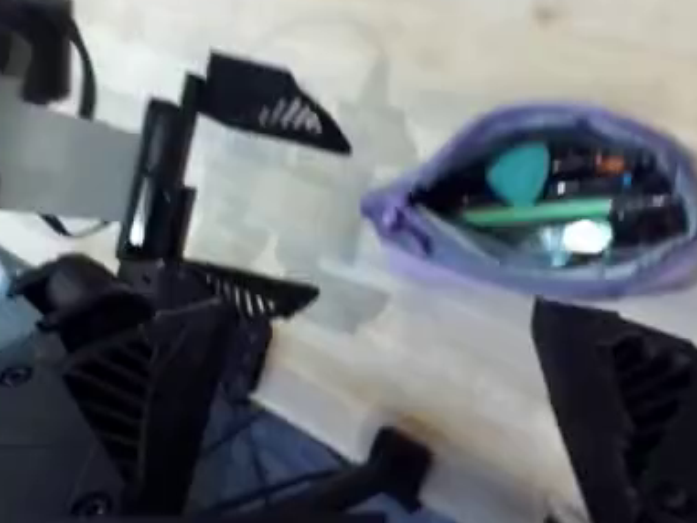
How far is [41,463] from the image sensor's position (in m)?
0.117

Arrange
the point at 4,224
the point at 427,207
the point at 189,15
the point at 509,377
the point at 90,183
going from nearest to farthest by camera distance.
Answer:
1. the point at 90,183
2. the point at 427,207
3. the point at 509,377
4. the point at 189,15
5. the point at 4,224

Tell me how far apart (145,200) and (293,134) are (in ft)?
0.328

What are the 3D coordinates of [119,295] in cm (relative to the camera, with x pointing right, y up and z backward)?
(-17.4, -2.6, -51.9)

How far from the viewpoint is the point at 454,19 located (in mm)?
494

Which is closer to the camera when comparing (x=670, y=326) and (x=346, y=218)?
(x=670, y=326)

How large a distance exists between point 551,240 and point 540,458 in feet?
0.495

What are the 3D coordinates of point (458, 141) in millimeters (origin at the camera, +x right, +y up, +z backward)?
(63, 69, -384)

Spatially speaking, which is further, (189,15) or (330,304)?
(189,15)

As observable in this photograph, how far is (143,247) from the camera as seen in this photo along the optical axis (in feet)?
1.360

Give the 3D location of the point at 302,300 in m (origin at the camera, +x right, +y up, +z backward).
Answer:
(-0.030, -0.026, -0.444)

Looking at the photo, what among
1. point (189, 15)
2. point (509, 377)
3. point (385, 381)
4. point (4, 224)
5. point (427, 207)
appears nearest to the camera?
point (427, 207)

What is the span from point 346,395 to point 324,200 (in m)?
0.160

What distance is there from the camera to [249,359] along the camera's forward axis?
0.581 metres

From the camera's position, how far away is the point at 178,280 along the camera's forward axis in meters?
0.427

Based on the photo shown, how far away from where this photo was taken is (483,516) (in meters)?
0.470

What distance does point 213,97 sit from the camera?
418 mm

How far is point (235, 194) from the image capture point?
0.608 metres

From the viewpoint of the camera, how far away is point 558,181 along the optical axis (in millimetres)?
410

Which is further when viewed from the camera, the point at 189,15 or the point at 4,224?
the point at 4,224

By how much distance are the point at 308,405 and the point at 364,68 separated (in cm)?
27.9

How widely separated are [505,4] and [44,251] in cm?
57.4

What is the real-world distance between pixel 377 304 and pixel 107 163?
22.7 cm
